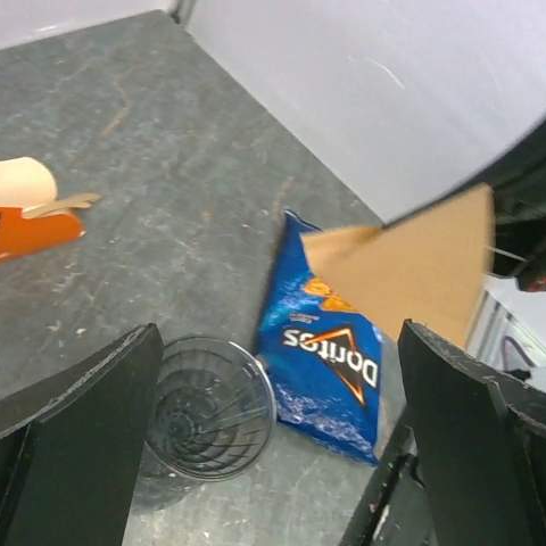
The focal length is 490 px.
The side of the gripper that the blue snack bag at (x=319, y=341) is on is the right.
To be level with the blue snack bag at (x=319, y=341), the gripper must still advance 9 inches.
